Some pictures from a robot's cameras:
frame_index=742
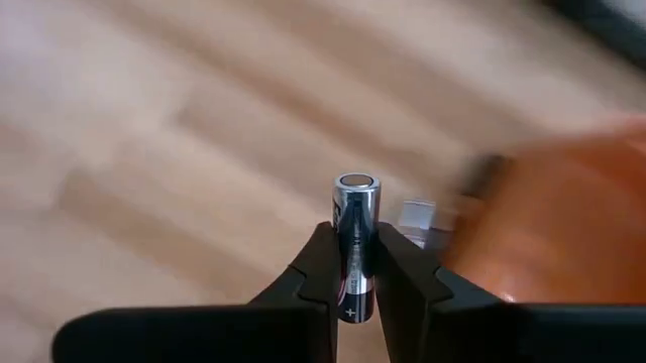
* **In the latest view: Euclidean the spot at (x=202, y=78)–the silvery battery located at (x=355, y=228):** 0.168 m
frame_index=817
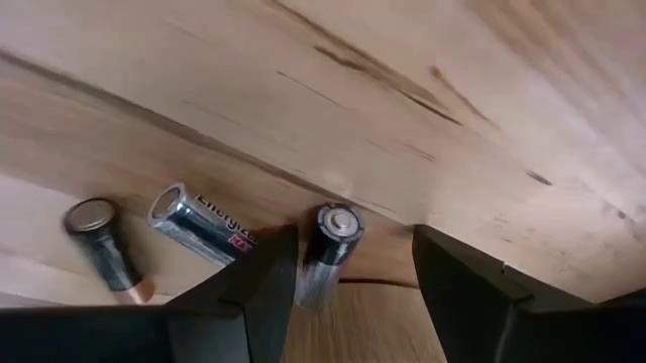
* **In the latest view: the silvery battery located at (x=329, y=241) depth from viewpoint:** 0.097 m
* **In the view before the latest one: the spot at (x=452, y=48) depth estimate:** 0.217 m
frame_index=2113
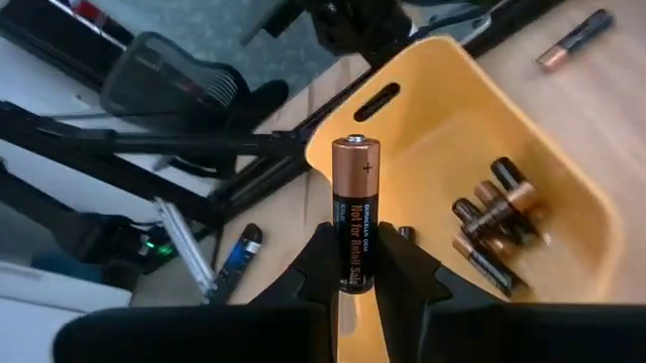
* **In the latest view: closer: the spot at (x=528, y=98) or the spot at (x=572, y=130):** the spot at (x=572, y=130)
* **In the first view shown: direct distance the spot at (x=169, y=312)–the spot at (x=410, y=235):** 0.211 m
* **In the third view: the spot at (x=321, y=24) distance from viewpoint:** 0.288 m
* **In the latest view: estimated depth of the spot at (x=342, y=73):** 0.467 m
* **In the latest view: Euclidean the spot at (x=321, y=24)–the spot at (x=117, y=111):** 1.460 m
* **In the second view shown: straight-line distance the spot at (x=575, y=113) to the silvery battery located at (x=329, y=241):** 0.071 m
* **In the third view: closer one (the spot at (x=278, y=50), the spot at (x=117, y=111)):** the spot at (x=117, y=111)
